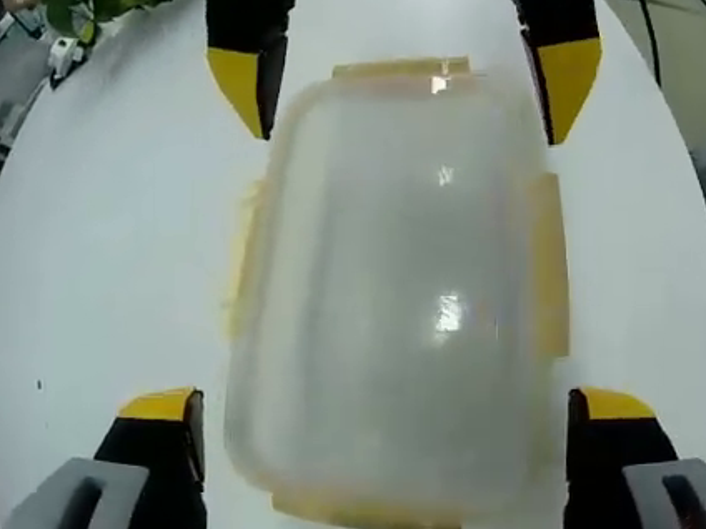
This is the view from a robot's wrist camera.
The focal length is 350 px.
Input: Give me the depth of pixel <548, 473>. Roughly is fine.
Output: About 0.13 meters
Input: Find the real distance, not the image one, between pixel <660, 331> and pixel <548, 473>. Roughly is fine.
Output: About 0.09 meters
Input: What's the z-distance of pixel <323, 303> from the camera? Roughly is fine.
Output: About 0.19 meters
